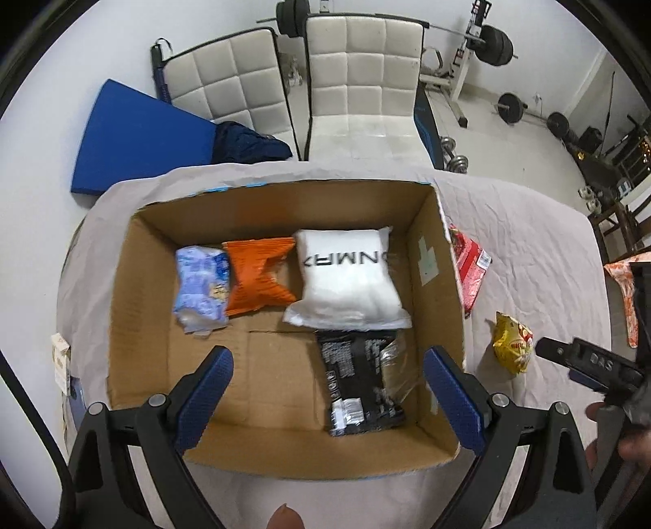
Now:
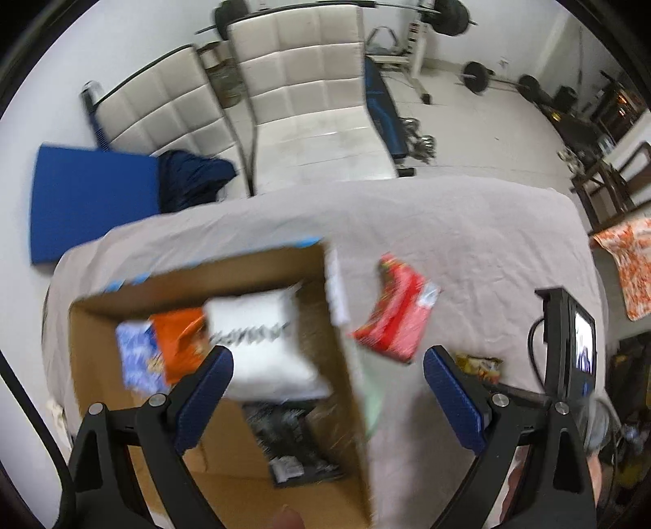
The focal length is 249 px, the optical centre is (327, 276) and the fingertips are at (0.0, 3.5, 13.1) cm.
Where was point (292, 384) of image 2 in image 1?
[380, 312]
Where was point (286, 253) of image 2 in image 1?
[397, 189]
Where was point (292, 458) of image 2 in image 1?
[356, 401]
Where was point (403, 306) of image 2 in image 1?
[466, 264]
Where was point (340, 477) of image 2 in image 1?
[400, 423]
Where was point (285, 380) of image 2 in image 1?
[375, 306]
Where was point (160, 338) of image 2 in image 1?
[237, 261]
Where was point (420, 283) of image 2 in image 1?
[478, 249]
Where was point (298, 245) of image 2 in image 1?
[411, 184]
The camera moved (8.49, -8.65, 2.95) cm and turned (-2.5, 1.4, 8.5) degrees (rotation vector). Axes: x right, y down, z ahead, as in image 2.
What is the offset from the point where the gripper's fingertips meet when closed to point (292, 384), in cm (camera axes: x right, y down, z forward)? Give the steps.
Match in image 1: (380, 312)
Lens distortion: too large to triangulate
Depth: about 21.7 cm
Right of the camera: about -3.3 cm
Down from the camera: about 10.2 cm
Offset = (right, down, depth) - fingertips = (-3.3, 10.2, 21.7) - (0.0, 3.5, 13.1) = (-3.3, 6.7, 8.6) cm
Between the fingers? no
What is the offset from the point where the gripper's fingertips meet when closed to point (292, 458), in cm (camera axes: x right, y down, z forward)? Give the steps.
Match in image 1: (356, 401)
Lens distortion: too large to triangulate
Depth: about 22.2 cm
Right of the camera: about -3.9 cm
Down from the camera: about 20.3 cm
Offset = (right, down, depth) - fingertips = (-3.9, 20.3, 22.2) - (0.0, 3.5, 13.1) = (-3.9, 16.8, 9.1) cm
Between the fingers? no
